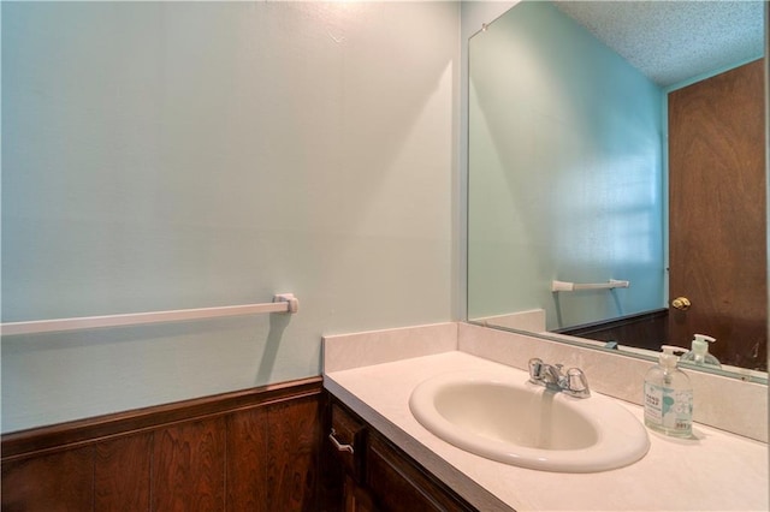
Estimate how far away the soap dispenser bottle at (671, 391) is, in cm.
69.7
